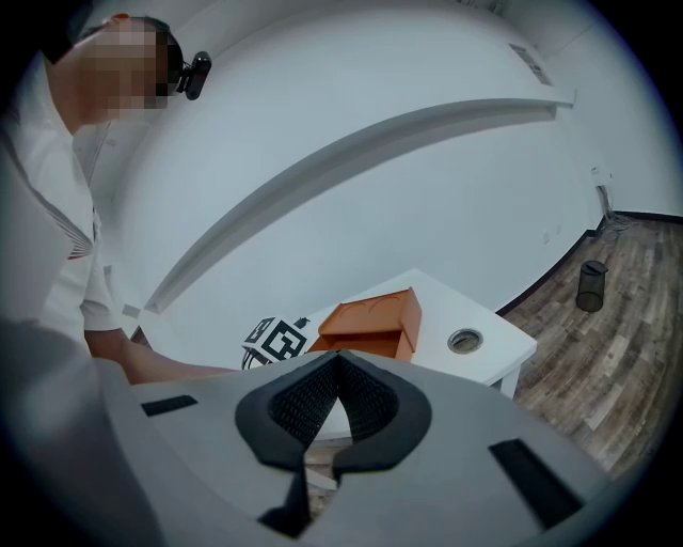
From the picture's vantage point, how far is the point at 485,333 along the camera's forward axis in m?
0.231

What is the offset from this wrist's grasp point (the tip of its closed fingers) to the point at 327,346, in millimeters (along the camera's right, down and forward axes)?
(-31, 160, 324)

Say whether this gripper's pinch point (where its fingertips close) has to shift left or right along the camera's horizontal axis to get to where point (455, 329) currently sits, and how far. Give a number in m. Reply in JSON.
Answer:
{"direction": "right", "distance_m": 0.248}

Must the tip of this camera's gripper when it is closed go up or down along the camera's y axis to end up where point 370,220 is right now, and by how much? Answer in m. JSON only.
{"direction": "up", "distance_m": 0.345}

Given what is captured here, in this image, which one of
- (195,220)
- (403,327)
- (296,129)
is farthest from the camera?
(195,220)

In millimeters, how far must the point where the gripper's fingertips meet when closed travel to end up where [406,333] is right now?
236

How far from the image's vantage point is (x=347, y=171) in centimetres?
84.0

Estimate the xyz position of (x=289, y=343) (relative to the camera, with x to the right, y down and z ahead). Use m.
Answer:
(-0.074, 0.105, 0.217)

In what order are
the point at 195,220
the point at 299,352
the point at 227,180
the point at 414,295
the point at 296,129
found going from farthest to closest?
the point at 195,220, the point at 227,180, the point at 296,129, the point at 414,295, the point at 299,352

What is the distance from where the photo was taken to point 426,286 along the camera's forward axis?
0.514 metres

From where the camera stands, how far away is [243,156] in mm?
716

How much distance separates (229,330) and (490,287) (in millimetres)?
2054

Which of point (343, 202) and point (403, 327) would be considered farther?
point (343, 202)

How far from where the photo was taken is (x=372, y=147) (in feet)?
2.600

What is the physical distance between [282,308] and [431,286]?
36.63 inches

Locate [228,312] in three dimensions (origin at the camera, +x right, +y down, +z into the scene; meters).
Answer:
(-0.901, 0.331, 1.127)

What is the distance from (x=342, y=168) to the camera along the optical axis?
2.752 ft

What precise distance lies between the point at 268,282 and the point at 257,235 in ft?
1.051

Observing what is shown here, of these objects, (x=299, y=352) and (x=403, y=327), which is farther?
(x=403, y=327)

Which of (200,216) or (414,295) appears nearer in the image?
(414,295)

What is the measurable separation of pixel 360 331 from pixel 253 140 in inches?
42.57

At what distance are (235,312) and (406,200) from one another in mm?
1439

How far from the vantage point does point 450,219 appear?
832mm

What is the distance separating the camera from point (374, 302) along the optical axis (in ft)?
1.446

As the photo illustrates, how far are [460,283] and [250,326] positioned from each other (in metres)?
1.548

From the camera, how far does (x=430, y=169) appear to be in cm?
78.4

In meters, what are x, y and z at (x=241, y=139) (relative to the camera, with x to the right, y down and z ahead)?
(-0.577, -0.772, 0.692)
